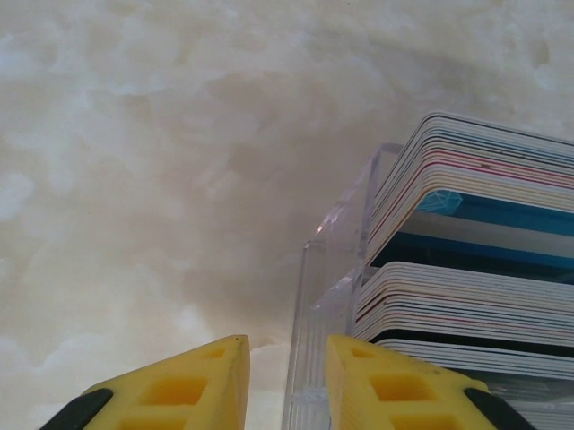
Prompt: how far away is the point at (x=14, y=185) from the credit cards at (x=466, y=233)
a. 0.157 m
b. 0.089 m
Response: a.

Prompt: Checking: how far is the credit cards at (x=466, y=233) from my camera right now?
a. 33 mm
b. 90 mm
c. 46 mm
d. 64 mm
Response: b.

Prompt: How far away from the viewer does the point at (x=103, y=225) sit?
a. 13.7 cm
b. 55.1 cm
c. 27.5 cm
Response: a.

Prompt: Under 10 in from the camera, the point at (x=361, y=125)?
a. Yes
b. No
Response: a.

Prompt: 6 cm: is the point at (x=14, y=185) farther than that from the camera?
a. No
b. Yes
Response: b.

